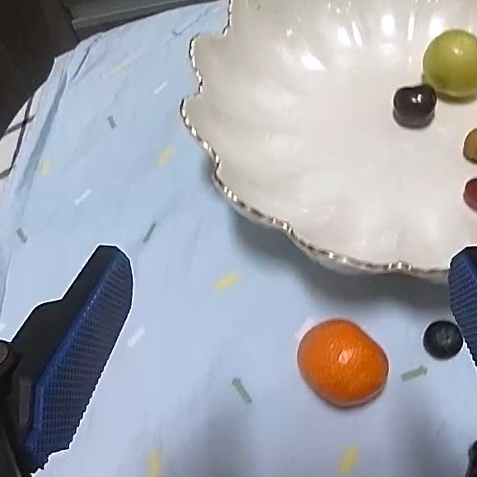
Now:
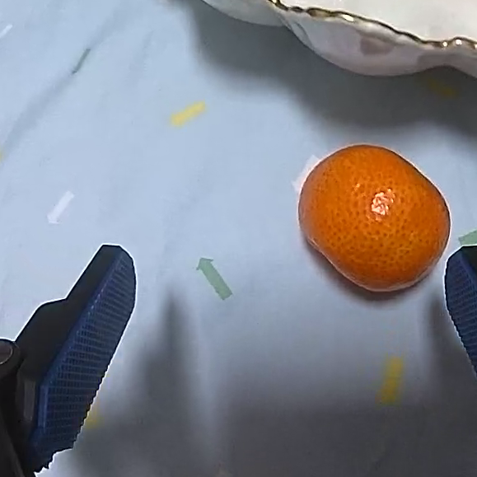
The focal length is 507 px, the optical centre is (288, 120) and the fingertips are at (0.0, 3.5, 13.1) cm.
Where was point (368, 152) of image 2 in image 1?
[340, 325]
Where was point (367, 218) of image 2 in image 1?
[336, 364]
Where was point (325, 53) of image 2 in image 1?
[321, 264]
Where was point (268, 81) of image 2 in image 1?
[284, 263]
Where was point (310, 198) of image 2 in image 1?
[304, 348]
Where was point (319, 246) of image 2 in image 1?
[307, 377]
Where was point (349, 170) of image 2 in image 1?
[327, 336]
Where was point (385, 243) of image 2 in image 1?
[345, 379]
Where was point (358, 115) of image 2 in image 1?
[343, 291]
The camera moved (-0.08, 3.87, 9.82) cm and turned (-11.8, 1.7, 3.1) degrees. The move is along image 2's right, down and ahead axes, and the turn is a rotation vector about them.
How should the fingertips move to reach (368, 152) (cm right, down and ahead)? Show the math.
Same point in image 1: (340, 325)
Lens distortion: too large to triangulate
Estimated depth ≈ 14.1 cm
Right of the camera = (x - centre x) × depth / focal length = (368 - 288) × 14.1 / 507 = 2.2 cm
Down from the camera = (y - centre y) × depth / focal length = (152 - 120) × 14.1 / 507 = 0.9 cm
Offset = (right, down, depth) - fingertips = (2.2, 0.9, 14.1) - (0.0, 3.5, 13.1) = (2.2, -2.6, 1.0) cm
Between the fingers? no
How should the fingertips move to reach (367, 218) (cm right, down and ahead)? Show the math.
Same point in image 1: (336, 364)
Lens distortion: too large to triangulate
Estimated depth ≈ 13.0 cm
Right of the camera = (x - centre x) × depth / focal length = (367 - 288) × 13.0 / 507 = 2.0 cm
Down from the camera = (y - centre y) × depth / focal length = (218 - 120) × 13.0 / 507 = 2.5 cm
Offset = (right, down, depth) - fingertips = (2.0, 2.5, 13.0) - (0.0, 3.5, 13.1) = (2.0, -1.0, -0.1) cm
Between the fingers? maybe
